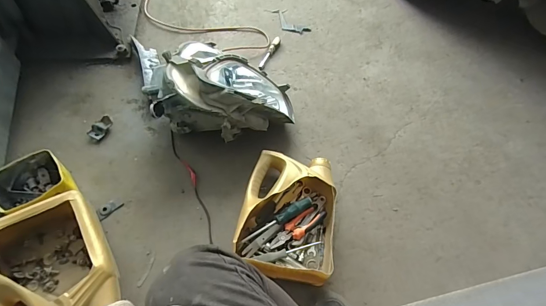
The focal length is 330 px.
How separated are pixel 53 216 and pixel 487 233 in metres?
1.033

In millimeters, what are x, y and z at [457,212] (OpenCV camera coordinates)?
(467, 151, 824)

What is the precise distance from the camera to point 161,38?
111.5 cm

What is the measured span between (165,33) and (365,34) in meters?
0.715

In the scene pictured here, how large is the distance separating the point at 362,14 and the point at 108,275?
1203 mm

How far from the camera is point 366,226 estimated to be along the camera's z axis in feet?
2.577

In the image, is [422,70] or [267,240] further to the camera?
[422,70]

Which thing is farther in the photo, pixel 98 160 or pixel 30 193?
pixel 98 160

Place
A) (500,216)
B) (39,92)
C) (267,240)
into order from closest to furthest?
(267,240)
(500,216)
(39,92)

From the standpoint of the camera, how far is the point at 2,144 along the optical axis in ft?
2.611

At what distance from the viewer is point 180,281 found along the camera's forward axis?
37.2 centimetres

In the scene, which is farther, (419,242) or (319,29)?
(319,29)

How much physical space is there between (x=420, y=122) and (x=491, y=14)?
48.5cm

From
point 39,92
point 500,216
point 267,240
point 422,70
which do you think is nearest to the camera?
point 267,240

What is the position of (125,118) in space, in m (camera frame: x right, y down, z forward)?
(-0.413, -0.097, 0.911)

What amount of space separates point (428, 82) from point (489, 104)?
0.651 ft

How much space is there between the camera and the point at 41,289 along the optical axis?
2.167 ft

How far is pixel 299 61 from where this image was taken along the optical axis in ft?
3.597

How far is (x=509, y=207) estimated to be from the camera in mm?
830

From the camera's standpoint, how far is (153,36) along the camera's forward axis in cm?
111.7

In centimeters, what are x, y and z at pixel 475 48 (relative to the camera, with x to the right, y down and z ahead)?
(73.6, -38.1, 118.0)

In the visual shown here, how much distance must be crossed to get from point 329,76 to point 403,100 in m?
0.246

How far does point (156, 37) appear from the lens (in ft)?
3.666
